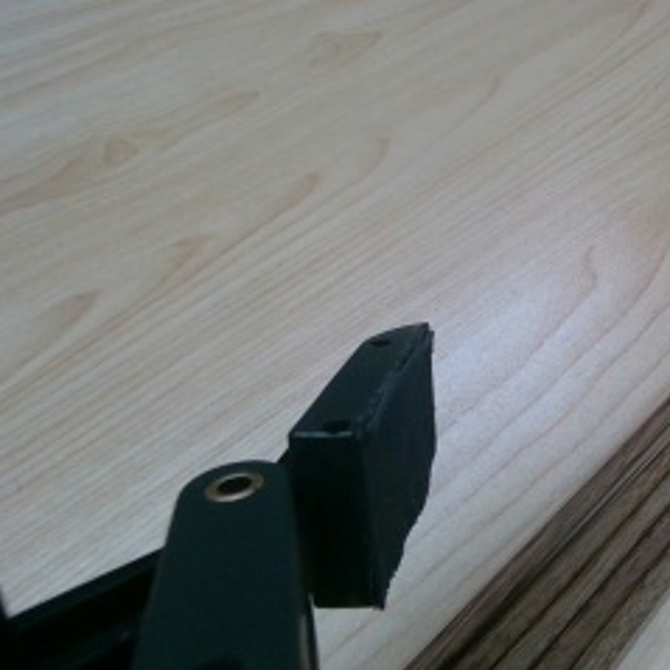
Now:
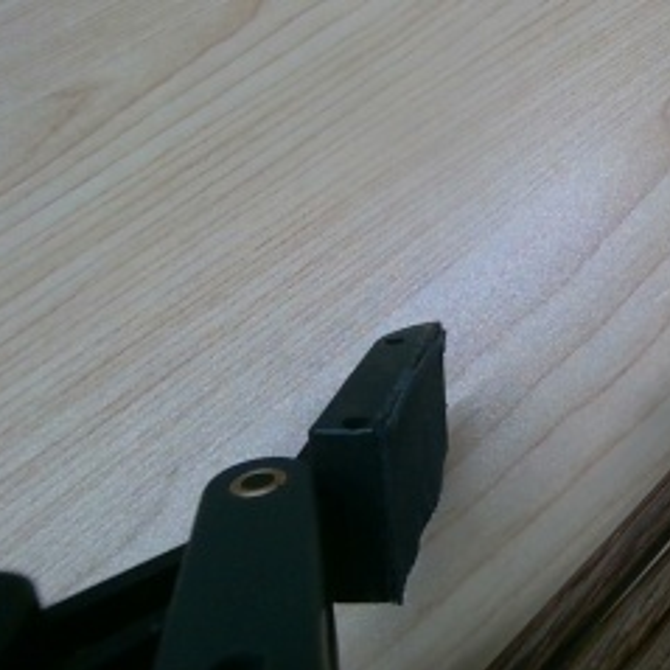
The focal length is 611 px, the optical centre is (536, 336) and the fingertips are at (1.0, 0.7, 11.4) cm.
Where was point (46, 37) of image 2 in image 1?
[170, 205]
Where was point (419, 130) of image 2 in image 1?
[423, 268]
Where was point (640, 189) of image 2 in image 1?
[570, 307]
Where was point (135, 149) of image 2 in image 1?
[233, 279]
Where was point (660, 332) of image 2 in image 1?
[581, 398]
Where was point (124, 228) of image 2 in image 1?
[227, 330]
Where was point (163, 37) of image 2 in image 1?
[250, 205]
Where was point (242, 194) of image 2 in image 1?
[305, 308]
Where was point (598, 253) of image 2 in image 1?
[542, 348]
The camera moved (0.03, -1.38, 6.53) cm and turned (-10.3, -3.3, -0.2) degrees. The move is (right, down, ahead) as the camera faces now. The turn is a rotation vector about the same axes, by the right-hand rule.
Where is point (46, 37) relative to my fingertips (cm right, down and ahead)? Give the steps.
Match in image 1: (170, 205)
Lens distortion: small
With the camera's turn undone = (170, 205) rotated by (10.3, 3.3, 0.2) degrees = (198, 89)
Disparity in x = 198 - 46 = 152 px
Pixels from centre = 198 - 536 = -338 px
Depth = (focal length × move right - pixels from centre × move ahead) / disparity = (611 × 0.03 - (-338) × 6.53) / 152 = (18.33 - (-2207.14)) / 152 = 2225.47 / 152 = 14.6 cm
Right of the camera ≈ -11.8 cm
Down from the camera ≈ -7.3 cm
Offset = (right, down, depth) - fingertips = (-11.8, -7.3, 14.6) - (1.0, 0.7, 11.4) = (-12.8, -8.0, 3.2) cm
If I closed now, would that point be between the fingertips? no
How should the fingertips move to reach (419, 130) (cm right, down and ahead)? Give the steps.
Match in image 1: (423, 268)
Lens distortion: small
With the camera's turn undone = (423, 268) rotated by (10.3, 3.3, 0.2) degrees = (456, 154)
Disparity in x = 456 - 419 = 37 px
Pixels from centre = 456 - 536 = -80 px
Depth = (focal length × move right - pixels from centre × move ahead) / disparity = (611 × 0.03 - (-80) × 6.53) / 37 = (18.33 - (-522.4)) / 37 = 540.73 / 37 = 14.6 cm
Right of the camera = (x - centre x) × depth / focal length = (419 - 536) × 14.6 / 611 = -2.8 cm
Down from the camera = (y - centre y) × depth / focal length = (130 - 336) × 14.6 / 611 = -4.9 cm
Offset = (right, down, depth) - fingertips = (-2.8, -4.9, 14.6) - (1.0, 0.7, 11.4) = (-3.8, -5.6, 3.2) cm
If I closed now, would that point be between the fingertips? no
